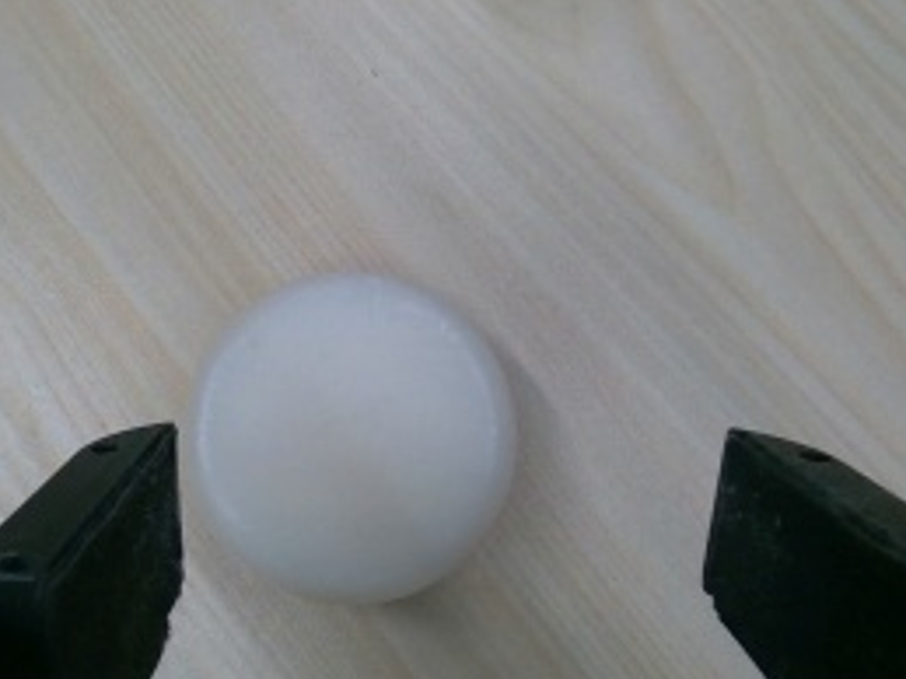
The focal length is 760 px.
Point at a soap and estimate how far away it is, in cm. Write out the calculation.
Pixel: (355, 435)
Opposite edges: (355, 274), (355, 600)
Apparent span = 600 − 274 = 326 px
True span ≈ 6.2 cm
Distance = focal length × true span / apparent span = 760 × 6.2 / 326 = 14.5 cm
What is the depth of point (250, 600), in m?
0.173
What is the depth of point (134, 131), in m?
0.186
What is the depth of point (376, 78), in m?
0.188
